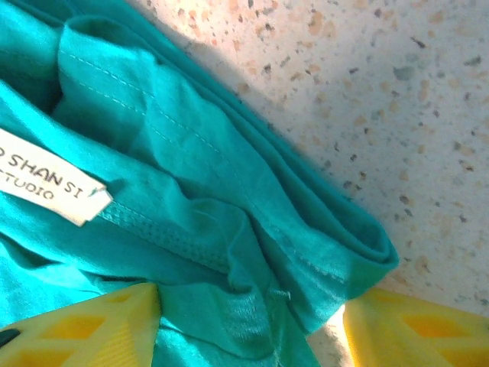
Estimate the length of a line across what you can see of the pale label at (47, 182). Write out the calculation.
Real size ≈ 1.6 cm
Endpoints: (37, 204), (59, 158)
Apparent size = √((59 − 37)² + (204 − 158)²) = 51 px
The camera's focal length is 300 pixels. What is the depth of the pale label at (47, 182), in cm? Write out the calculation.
Distance = focal length × real size ÷ apparent size = 300 × 1.6 ÷ 51 = 9.4 cm
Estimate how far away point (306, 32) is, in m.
0.079
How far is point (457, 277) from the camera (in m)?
0.080
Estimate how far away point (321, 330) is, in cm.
9.7
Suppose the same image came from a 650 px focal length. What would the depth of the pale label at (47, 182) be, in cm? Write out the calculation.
Distance = focal length × real size ÷ apparent size = 650 × 1.6 ÷ 51 = 20.4 cm
